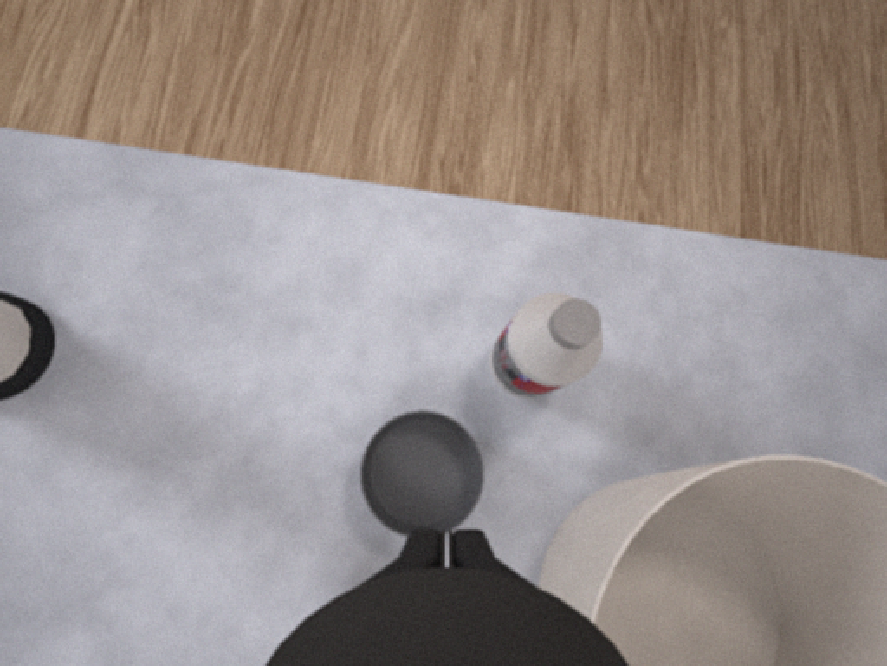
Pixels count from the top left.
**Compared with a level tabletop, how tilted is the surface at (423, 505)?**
0 deg.

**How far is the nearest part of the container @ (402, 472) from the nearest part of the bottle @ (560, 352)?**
5.2cm.

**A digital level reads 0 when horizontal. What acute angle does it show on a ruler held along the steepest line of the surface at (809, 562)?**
83 deg.

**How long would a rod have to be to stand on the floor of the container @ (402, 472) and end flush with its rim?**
3.7cm.

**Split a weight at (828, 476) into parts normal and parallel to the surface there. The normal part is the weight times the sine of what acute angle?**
6 deg.

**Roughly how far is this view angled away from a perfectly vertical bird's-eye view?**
14 deg.

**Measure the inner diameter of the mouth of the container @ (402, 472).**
9.1cm.

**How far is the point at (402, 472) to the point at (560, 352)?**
17.3cm.

